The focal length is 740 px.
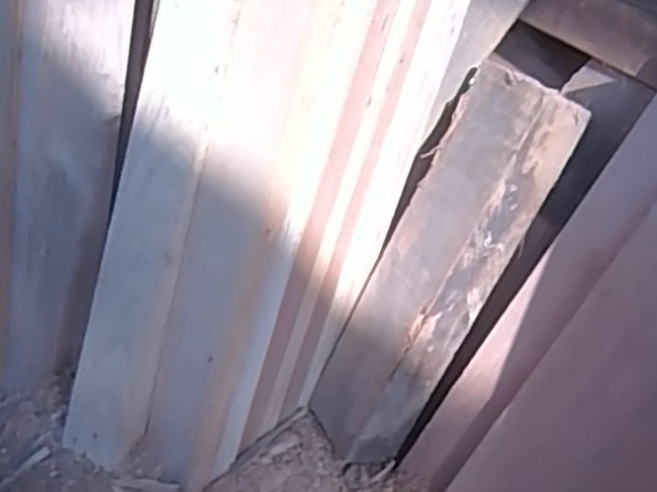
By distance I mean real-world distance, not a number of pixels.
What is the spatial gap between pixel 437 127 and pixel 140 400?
454 millimetres

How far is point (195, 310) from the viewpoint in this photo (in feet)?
2.403

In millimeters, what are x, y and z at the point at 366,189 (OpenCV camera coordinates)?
(42, -63, 811)

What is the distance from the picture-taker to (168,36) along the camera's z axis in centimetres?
70.4

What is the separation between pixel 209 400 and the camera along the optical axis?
0.771 m

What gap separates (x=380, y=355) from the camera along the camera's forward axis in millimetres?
849

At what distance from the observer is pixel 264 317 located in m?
0.739

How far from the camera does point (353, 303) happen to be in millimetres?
903

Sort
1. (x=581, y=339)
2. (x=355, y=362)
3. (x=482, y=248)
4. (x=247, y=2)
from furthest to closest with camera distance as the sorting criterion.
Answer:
(x=355, y=362)
(x=482, y=248)
(x=581, y=339)
(x=247, y=2)

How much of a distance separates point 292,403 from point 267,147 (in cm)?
37.3

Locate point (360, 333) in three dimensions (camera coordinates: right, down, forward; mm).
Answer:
(39, 105, 882)

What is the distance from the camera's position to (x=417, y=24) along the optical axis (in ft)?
2.417

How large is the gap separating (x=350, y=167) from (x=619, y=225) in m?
0.274

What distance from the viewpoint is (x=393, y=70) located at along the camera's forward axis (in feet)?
2.415

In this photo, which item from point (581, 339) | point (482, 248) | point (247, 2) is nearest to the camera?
point (247, 2)

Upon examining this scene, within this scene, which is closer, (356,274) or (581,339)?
(581,339)

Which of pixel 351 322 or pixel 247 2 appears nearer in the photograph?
pixel 247 2

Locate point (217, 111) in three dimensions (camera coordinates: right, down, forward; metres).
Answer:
(-0.104, -0.126, 0.685)

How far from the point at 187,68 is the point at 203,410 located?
13.84 inches

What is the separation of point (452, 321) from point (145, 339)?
0.339m

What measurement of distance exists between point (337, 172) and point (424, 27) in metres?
0.179

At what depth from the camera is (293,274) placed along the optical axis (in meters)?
0.772
